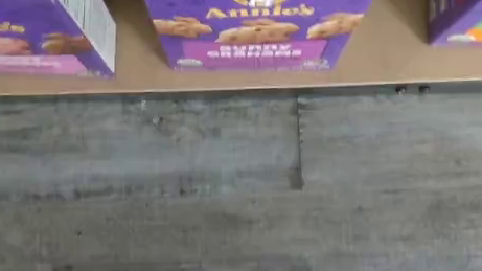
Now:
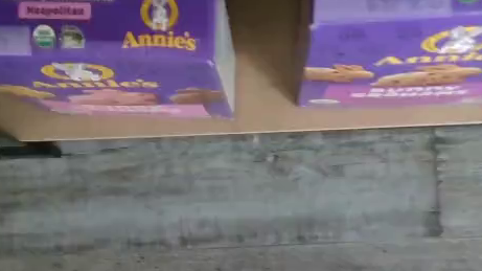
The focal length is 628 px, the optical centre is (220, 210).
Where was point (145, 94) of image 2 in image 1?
[18, 41]
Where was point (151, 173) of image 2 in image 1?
[48, 133]
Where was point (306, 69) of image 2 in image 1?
[154, 22]
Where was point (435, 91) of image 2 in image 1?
[273, 51]
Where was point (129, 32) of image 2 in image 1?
out of view
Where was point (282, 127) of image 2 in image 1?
[158, 87]
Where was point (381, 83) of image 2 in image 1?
[222, 39]
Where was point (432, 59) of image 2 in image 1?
[248, 12]
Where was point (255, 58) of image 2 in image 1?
[134, 26]
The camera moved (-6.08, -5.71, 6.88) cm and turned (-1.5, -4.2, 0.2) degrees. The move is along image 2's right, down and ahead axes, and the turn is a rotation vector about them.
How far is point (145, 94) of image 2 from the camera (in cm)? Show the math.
Match in image 1: (18, 41)
Lens distortion: small
Corrected for the turn = (18, 41) rotated by (1.5, 4.2, -0.2) degrees = (66, 28)
Shift in x = 66 - 145 = -79 px
Pixels from centre = 66 - 220 = -154 px
Depth = (focal length * move right - pixels from centre * move ahead) / shift = (628 * (-6.08) - (-154) * 6.88) / (-79) = (-3818.24 - (-1059.52)) / (-79) = -2758.72 / (-79) = 34.9 cm
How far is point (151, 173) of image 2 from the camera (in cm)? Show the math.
Match in image 1: (48, 133)
Lens distortion: small
Corrected for the turn = (48, 133) rotated by (1.5, 4.2, -0.2) degrees = (96, 118)
Shift in x = 96 - 151 = -55 px
Pixels from centre = 96 - 220 = -124 px
Depth = (focal length * move right - pixels from centre * move ahead) / shift = (628 * (-6.08) - (-124) * 6.88) / (-55) = (-3818.24 - (-853.12)) / (-55) = -2965.12 / (-55) = 53.9 cm
